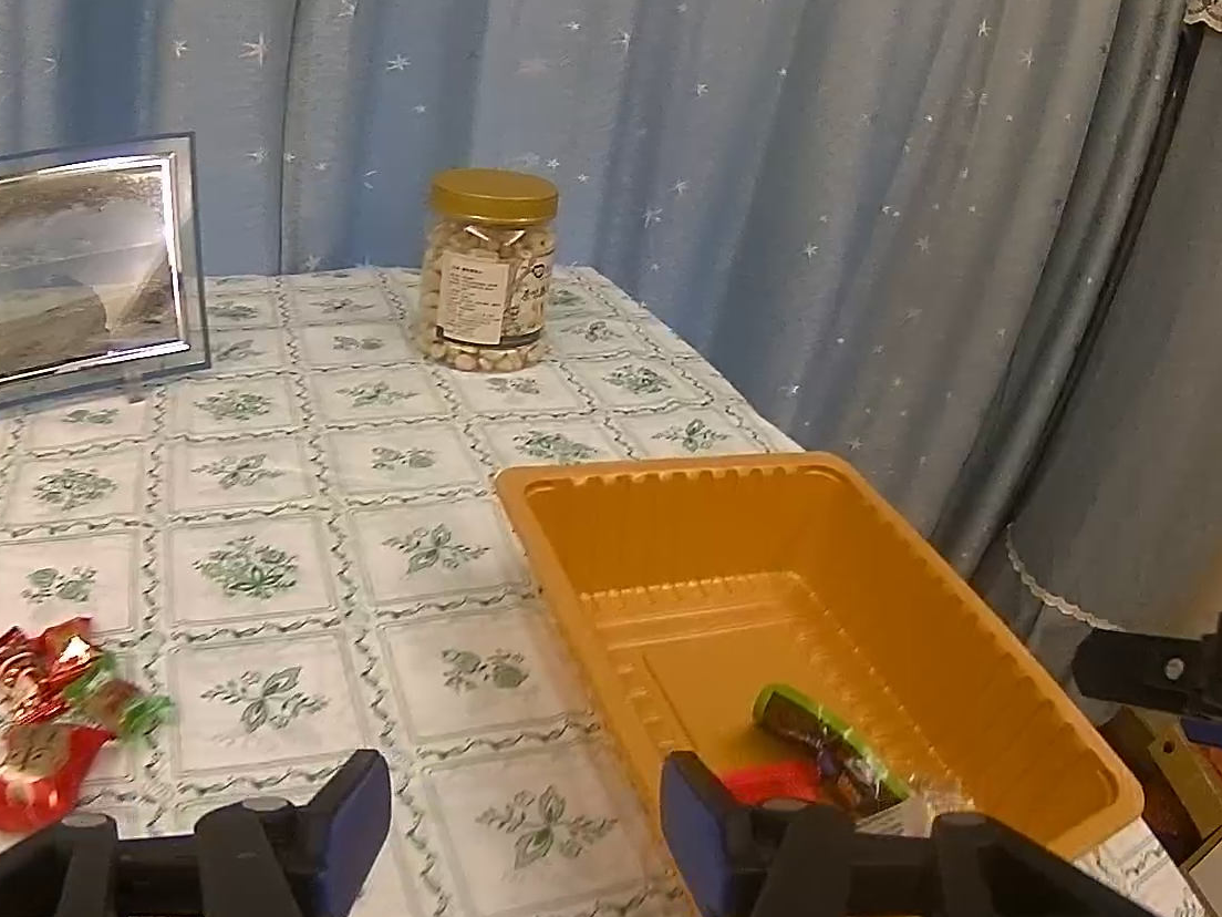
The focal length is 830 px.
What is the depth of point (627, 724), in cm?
28.0
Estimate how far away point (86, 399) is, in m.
0.51
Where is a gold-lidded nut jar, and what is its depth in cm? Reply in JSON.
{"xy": [492, 228], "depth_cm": 54.9}
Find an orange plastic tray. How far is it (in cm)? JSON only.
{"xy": [694, 583], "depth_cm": 44.5}
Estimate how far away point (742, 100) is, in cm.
85.2
